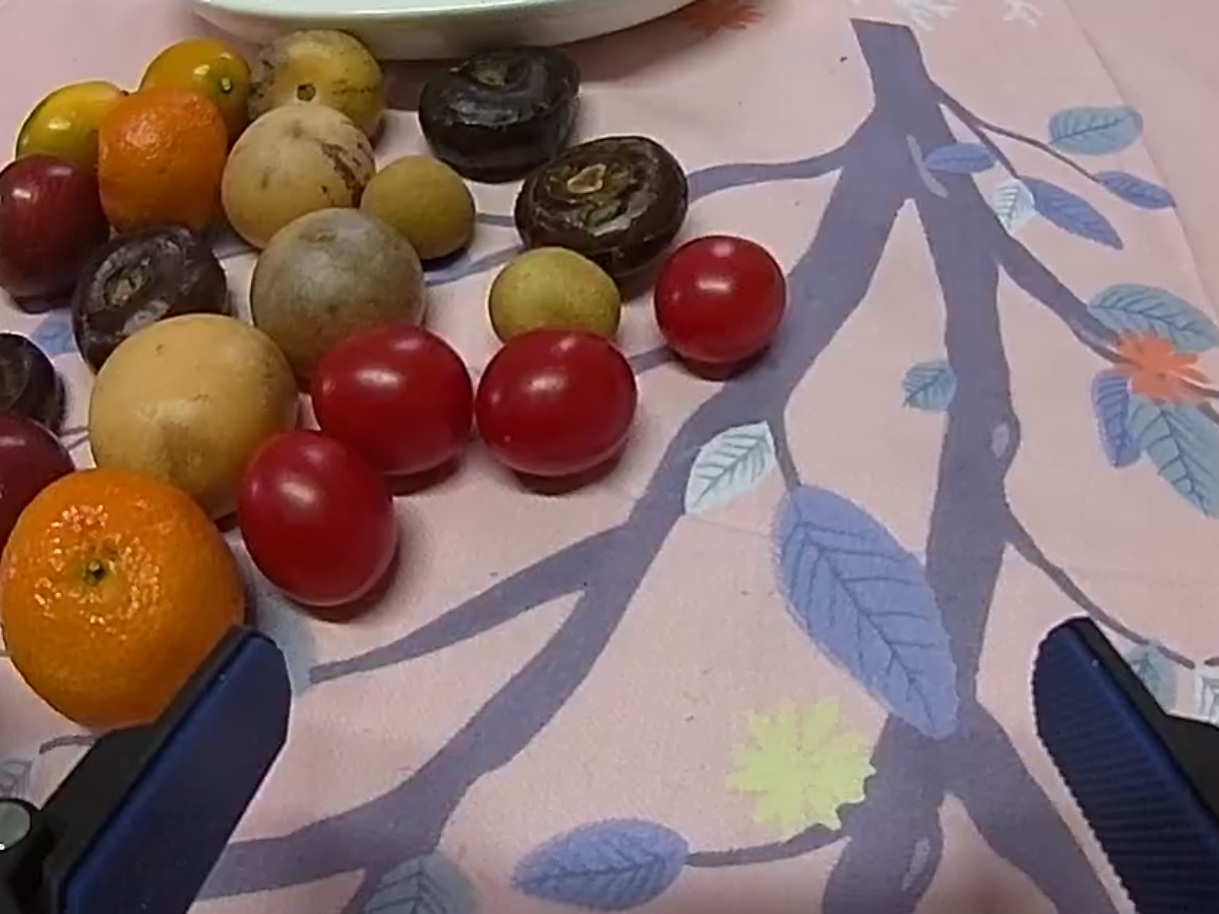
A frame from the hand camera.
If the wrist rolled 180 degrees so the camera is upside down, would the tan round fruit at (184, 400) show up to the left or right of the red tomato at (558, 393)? Right
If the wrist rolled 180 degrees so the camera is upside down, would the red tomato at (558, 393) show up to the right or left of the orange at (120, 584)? Left
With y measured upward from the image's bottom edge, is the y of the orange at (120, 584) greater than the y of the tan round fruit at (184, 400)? No
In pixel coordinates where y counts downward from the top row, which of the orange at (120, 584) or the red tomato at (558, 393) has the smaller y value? The red tomato
